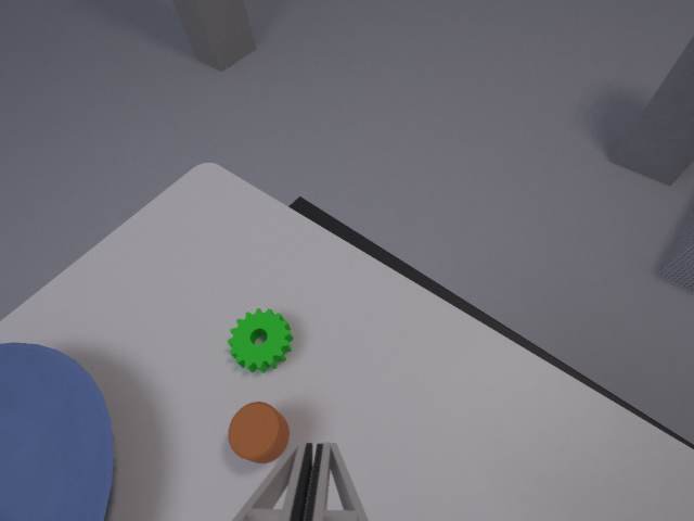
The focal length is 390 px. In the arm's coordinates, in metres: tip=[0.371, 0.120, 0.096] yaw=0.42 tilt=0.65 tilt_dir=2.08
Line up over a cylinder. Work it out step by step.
Cylinder: at (258, 433)
Where the gripper would land if lowered straight down: (346, 478)
Offset right in the picture ≈ -0.043 m
Offset up in the picture ≈ 0.018 m
Picture right, in the arm's axes = (cos(yaw), sin(yaw)) = (cos(0.42), sin(0.42)) = (0.913, 0.408)
Picture up, in the arm's axes = (-sin(yaw), cos(yaw)) = (-0.408, 0.913)
Move = offset right × picture right + offset up × picture up = -0.043 × (0.913, 0.408) + 0.018 × (-0.408, 0.913) = (-0.047, -0.001) m
Goal = tip + move = (0.371, 0.120) + (-0.047, -0.001) = (0.324, 0.119) m
Distance to move = √((-0.047)² + (-0.001)²) = 0.047 m
Lined up to begin with (within 0.02 m)? 0.047 ≥ 0.02, so no
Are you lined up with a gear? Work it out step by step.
Gear: at (253, 332)
Where the gripper would land if lowered straight down: (346, 478)
Offset right in the picture ≈ -0.059 m
Offset up in the picture ≈ 0.078 m
Picture right, in the arm's axes = (cos(yaw), sin(yaw)) = (cos(0.42), sin(0.42)) = (0.913, 0.408)
Picture up, in the arm's axes = (-sin(yaw), cos(yaw)) = (-0.408, 0.913)
Move = offset right × picture right + offset up × picture up = -0.059 × (0.913, 0.408) + 0.078 × (-0.408, 0.913) = (-0.086, 0.047) m
Goal = tip + move = (0.371, 0.120) + (-0.086, 0.047) = (0.285, 0.167) m
Distance to move = √((-0.086)² + 0.047²) = 0.098 m
Lined up (within 0.02 m)? 0.098 ≥ 0.02, so no
